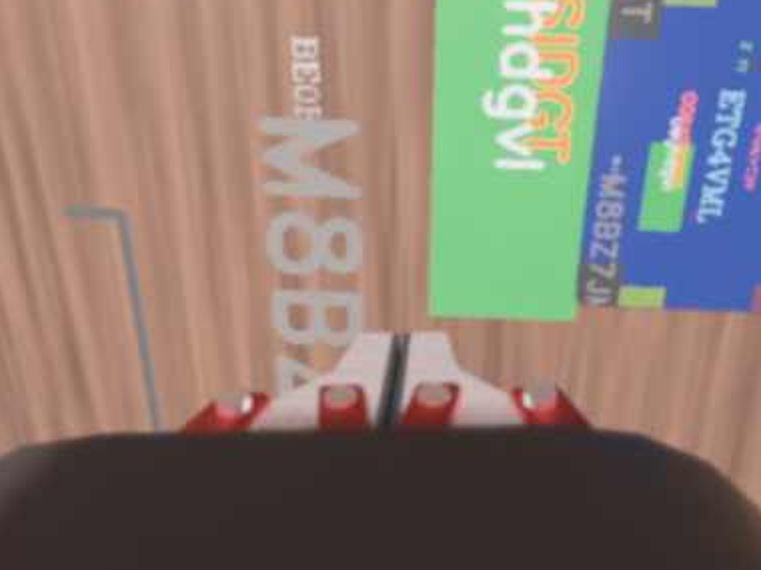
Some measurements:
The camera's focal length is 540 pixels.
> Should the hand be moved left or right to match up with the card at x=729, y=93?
right
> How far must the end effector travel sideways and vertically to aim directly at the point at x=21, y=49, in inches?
left: 3.1 inches / up: 2.1 inches
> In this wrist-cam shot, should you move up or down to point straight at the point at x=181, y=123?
up
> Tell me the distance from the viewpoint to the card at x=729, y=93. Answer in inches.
about 4.4 inches
